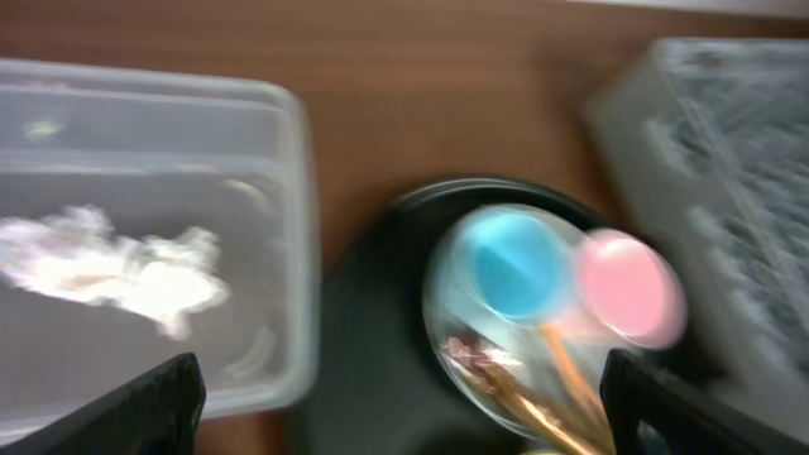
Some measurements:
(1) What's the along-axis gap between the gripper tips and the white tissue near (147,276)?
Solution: Around 14.2 cm to go.
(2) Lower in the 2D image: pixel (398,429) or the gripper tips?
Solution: In the 2D image, pixel (398,429) appears lower than the gripper tips.
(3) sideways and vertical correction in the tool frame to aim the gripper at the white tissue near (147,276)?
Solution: Shift 15.9 cm to the left and 6.5 cm down.
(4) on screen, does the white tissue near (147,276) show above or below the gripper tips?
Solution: The white tissue near (147,276) appears above the gripper tips in the camera image.
